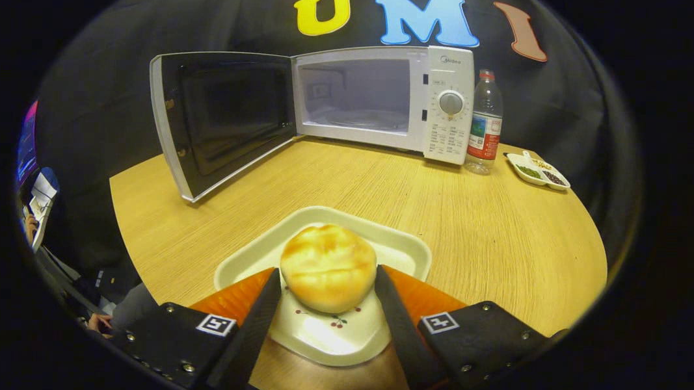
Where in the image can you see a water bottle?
(484, 121)

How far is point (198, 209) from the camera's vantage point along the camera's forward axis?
0.265 meters

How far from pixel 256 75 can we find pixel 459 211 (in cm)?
41.0

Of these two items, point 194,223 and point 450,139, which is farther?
point 450,139

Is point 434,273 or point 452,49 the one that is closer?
point 434,273

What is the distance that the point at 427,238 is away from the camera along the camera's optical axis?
214 mm

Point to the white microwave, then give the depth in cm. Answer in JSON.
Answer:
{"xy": [447, 108], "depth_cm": 29.4}

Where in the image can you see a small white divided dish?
(538, 171)

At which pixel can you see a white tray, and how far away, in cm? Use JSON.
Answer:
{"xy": [408, 246], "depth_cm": 19.4}

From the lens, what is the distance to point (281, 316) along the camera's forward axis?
0.131 m

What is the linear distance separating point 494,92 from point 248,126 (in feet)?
1.482

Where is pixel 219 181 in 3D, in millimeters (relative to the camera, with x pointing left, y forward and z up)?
(207, 303, 25)

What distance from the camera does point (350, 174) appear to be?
14.44 inches

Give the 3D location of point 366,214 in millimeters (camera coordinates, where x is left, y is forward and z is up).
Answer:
(-24, 260, -28)

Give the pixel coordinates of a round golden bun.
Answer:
[328, 264]

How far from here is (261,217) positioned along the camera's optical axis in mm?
258

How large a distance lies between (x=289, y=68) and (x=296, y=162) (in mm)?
240

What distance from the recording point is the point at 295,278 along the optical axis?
125 mm

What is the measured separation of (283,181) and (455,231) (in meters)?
0.270

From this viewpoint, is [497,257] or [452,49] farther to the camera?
[452,49]

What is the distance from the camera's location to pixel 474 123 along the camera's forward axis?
0.313m

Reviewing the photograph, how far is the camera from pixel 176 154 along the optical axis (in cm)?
21.0
